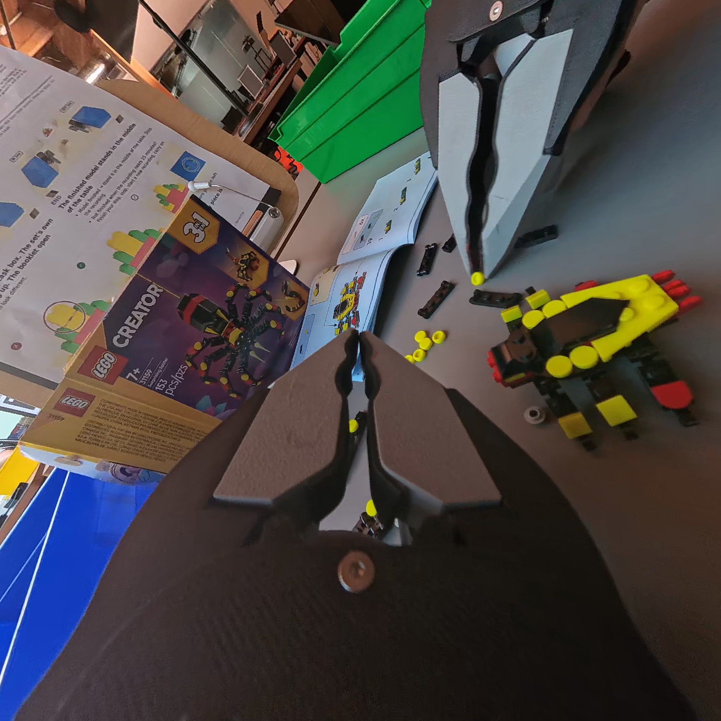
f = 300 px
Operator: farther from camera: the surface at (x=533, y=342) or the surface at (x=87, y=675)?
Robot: the surface at (x=533, y=342)
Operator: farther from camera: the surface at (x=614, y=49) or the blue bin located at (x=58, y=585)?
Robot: the blue bin located at (x=58, y=585)
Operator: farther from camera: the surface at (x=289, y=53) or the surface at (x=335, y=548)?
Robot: the surface at (x=289, y=53)
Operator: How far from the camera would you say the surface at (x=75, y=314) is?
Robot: 27.6cm
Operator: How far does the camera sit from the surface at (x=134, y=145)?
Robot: 31.6cm
